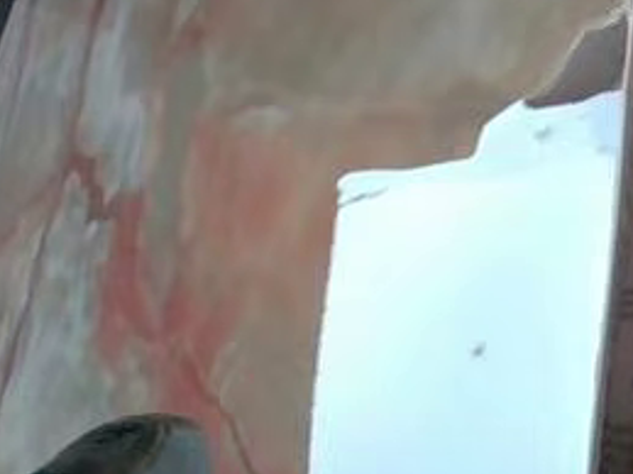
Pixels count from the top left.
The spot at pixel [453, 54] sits 7.4in from the camera.
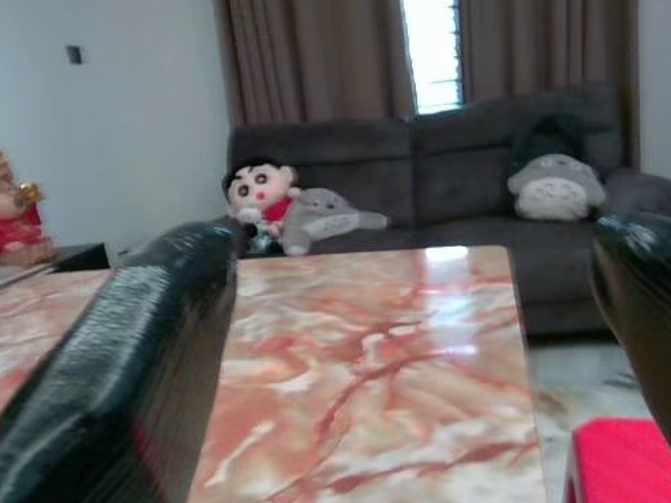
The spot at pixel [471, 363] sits 18.5in from the camera.
